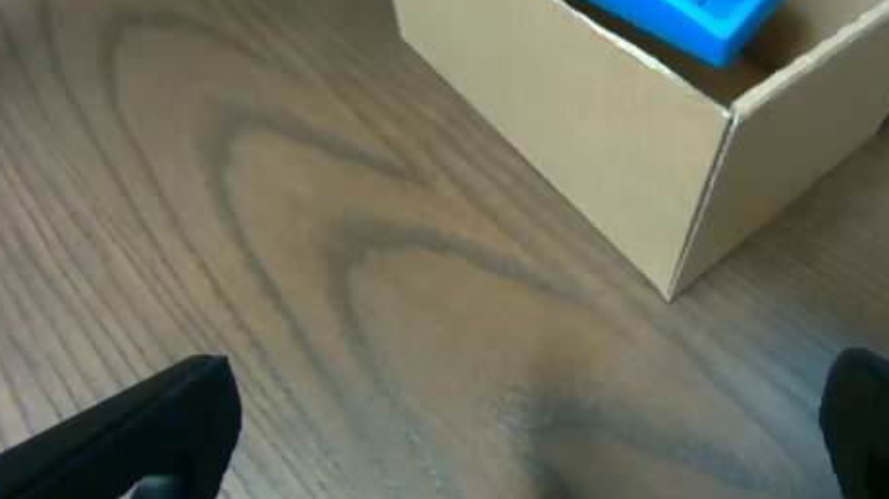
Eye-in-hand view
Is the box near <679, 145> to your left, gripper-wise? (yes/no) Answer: No.
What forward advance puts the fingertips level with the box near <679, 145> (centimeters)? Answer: 9.3
